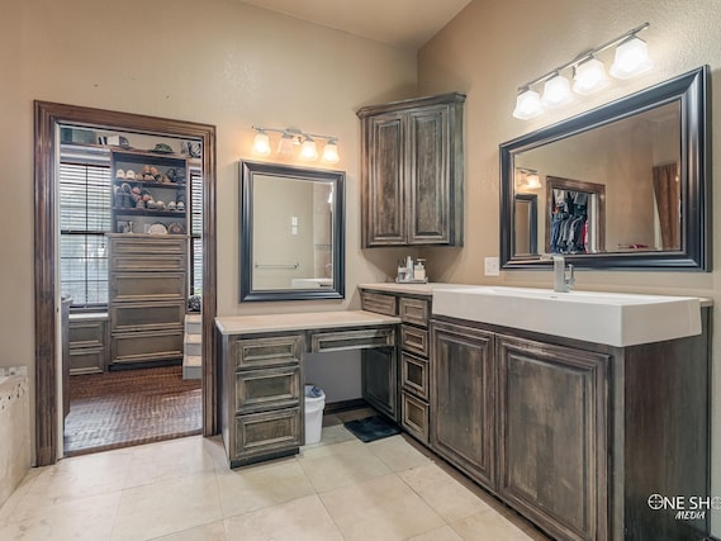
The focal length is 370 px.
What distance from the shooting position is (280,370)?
85.9 inches

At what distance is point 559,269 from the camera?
191 cm

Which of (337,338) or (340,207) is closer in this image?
(337,338)

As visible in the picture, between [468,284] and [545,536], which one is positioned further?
[468,284]

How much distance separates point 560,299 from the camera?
4.87 ft

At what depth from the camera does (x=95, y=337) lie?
12.8ft

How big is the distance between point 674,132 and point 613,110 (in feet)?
0.97

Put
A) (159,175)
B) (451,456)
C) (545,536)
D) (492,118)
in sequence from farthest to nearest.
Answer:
(159,175), (492,118), (451,456), (545,536)

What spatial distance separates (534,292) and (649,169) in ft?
2.52

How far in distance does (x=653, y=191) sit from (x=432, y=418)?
64.0 inches

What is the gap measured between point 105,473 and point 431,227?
8.49 feet

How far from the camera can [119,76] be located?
2250 millimetres

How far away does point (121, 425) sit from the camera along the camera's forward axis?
8.53 feet

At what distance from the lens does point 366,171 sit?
9.80 feet

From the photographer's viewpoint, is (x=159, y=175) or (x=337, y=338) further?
(x=159, y=175)

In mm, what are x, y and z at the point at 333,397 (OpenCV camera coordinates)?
(-221, 1031, 2966)

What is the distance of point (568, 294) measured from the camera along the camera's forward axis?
185 cm

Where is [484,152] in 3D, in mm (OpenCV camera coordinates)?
(864, -824, 2598)

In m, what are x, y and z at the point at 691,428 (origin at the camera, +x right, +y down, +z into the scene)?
(1.30, 0.63, 1.51)

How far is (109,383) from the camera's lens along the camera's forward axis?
140 inches

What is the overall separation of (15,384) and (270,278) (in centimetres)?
156

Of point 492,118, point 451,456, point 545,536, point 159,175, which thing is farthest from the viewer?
point 159,175

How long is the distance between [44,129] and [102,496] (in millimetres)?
2067
